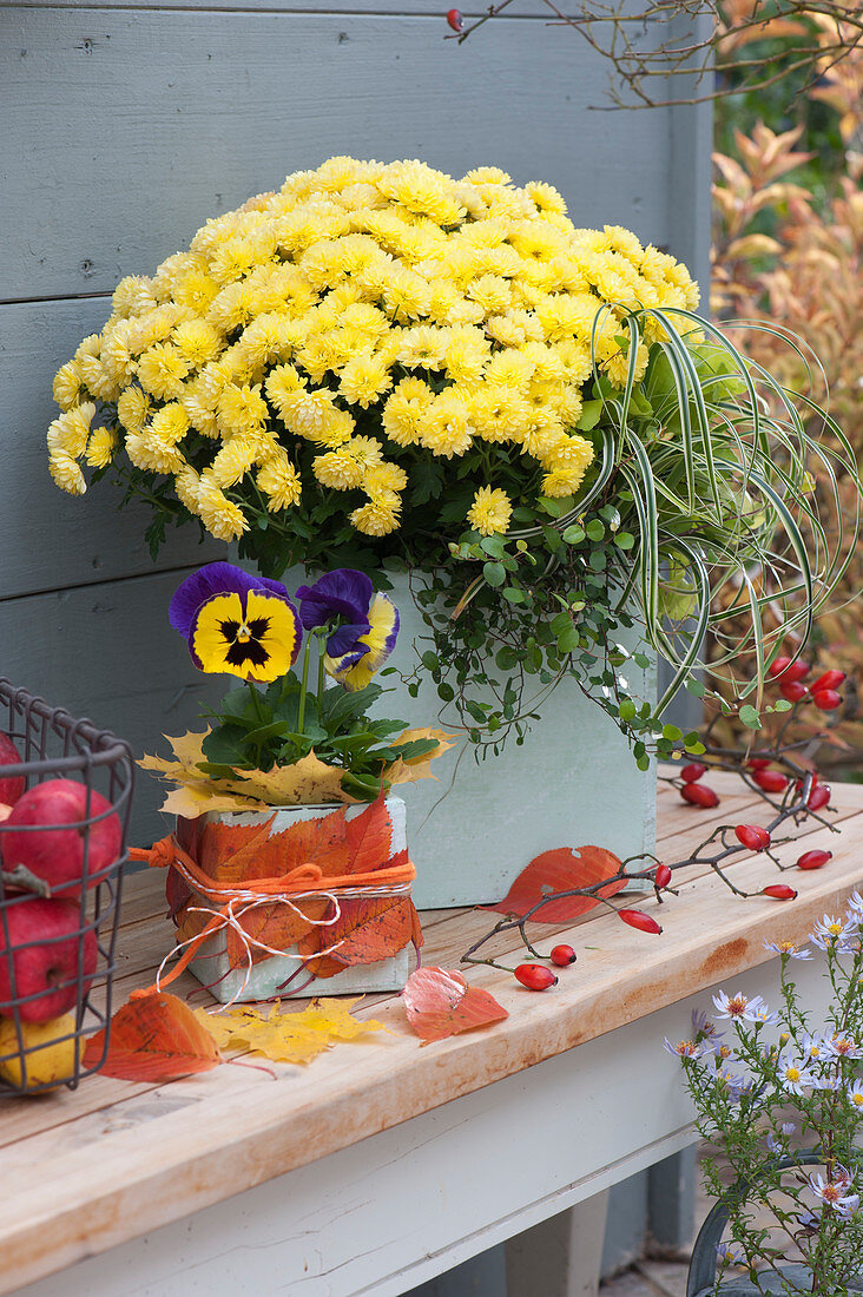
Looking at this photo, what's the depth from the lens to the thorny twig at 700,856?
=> The camera is 135.3cm from the thorny twig at 700,856.
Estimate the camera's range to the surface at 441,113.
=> Roughly 149.6cm from the viewpoint.
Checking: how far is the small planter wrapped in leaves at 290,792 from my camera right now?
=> About 108.1cm.
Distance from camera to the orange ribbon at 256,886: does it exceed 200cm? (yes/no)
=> No
